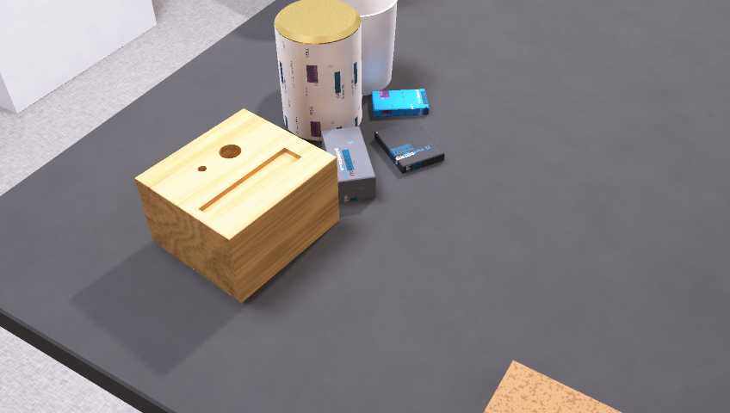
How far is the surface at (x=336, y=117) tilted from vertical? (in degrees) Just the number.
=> 0
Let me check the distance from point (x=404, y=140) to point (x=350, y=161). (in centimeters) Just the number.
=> 7
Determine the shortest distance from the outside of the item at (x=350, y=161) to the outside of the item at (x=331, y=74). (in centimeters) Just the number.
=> 1
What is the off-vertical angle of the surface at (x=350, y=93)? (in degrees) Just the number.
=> 0
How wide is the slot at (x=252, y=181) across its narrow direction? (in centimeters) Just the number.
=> 2
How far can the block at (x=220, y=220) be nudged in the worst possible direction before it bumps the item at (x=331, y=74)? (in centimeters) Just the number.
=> 6
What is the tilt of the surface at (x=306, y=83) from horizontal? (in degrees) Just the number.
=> 90
